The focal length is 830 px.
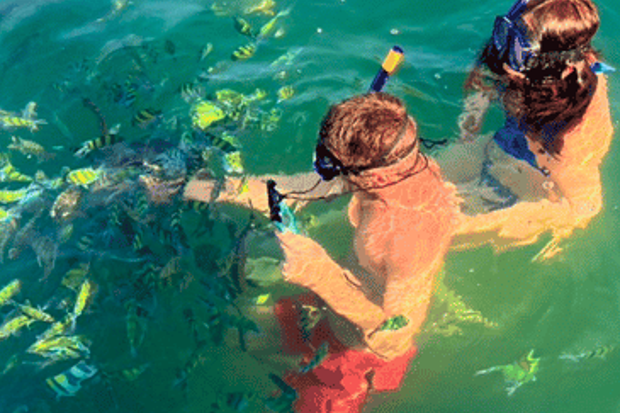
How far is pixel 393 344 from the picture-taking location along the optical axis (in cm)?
421

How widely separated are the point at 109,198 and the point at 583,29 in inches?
112

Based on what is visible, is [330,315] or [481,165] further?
[481,165]

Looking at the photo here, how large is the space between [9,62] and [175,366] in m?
3.13

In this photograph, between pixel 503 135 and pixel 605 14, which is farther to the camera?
pixel 605 14

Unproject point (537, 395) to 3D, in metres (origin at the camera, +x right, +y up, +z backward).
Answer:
(1.27, -1.06, -4.75)

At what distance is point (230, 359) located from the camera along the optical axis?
187 inches

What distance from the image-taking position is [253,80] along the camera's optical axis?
6.25m

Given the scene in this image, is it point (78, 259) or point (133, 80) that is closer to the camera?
point (78, 259)

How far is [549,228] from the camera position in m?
4.84

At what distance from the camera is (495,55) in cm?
466

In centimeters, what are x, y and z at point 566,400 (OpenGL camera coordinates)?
(143, -109, -475)

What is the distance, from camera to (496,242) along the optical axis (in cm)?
508

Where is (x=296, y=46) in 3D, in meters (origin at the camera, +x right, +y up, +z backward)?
(-0.11, 1.26, -6.58)

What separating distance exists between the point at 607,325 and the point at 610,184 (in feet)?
3.74

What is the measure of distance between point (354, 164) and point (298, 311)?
3.99ft

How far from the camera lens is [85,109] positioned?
6061mm

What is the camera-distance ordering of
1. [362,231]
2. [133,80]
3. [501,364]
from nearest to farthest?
[362,231] < [501,364] < [133,80]

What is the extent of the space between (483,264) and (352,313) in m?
1.58

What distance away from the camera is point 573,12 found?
4263 mm

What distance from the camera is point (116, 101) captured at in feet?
19.9

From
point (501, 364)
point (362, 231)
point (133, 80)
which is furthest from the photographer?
point (133, 80)

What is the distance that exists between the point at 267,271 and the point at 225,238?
0.51m
